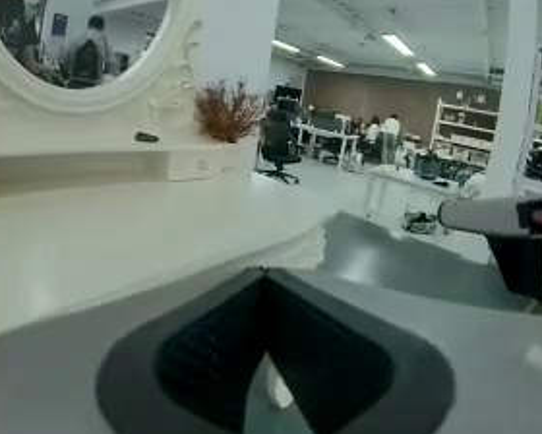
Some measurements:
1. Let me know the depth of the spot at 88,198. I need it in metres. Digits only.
0.498
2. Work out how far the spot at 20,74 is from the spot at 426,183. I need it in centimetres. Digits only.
297.3
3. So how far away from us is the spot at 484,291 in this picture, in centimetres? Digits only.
190.1
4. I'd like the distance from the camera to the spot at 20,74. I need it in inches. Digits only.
15.8
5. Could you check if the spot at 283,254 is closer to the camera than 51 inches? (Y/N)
Y.
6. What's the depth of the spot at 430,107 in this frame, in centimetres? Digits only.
460.4
